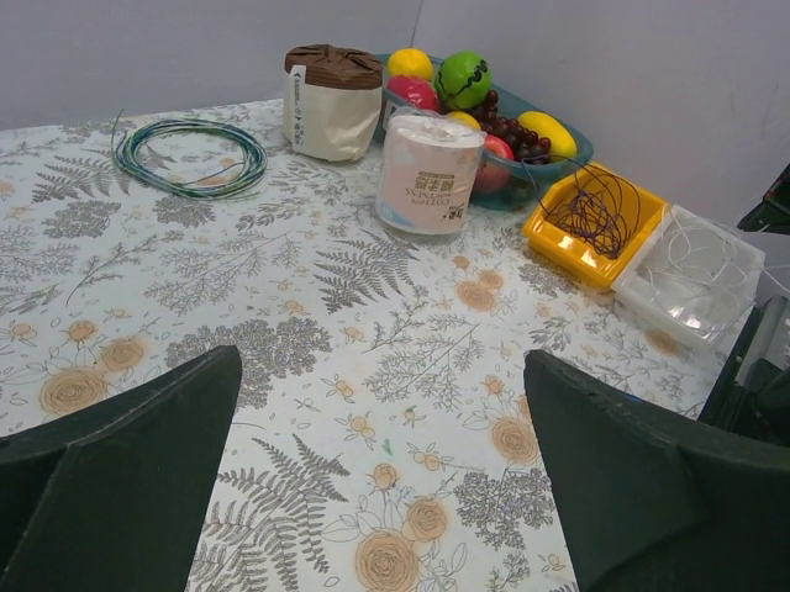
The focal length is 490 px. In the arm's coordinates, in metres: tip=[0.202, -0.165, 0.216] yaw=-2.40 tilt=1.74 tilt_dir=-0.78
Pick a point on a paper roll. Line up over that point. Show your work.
Paper roll: pixel (432, 153)
Where the gripper would land: (295, 591)
Offset right in the picture ~ 0.068 m
Offset up in the picture ~ 0.375 m
Picture right, in the arm's axes = (cos(yaw), sin(yaw)) = (cos(-2.40), sin(-2.40)) = (-0.737, -0.675)
Picture up, in the arm's axes = (-sin(yaw), cos(yaw)) = (0.675, -0.737)
Move = offset right * picture right + offset up * picture up = 0.068 * (-0.737, -0.675) + 0.375 * (0.675, -0.737) = (0.203, -0.322) m
New position = tip + move = (0.202, -0.165) + (0.203, -0.322) = (0.405, -0.487) m
Length of the move = sqrt(0.203**2 + (-0.322)**2) = 0.381 m
Lined up to begin with (within 0.02 m)? 0.381 >= 0.02, so no
